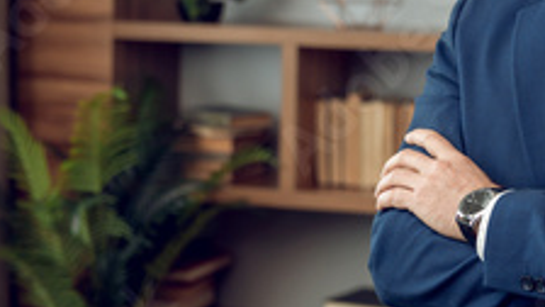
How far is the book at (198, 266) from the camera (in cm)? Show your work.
Edge pixels: (165, 281), (230, 255)
Physical span ~ 17.9 cm
Span in pixels = sqrt((230 - 165)**2 + (281 - 255)**2) = 70 px
Focal length ~ 1370 px
Distance = focal length * physical span / span in pixels = 1370 * 17.9 / 70 = 350.3 cm
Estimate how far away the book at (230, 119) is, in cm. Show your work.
Edge pixels: (185, 121), (275, 121)
Physical span ~ 22.6 cm
Span in pixels = 275 - 185 = 90 px
Distance = focal length * physical span / span in pixels = 1370 * 22.6 / 90 = 344.0 cm
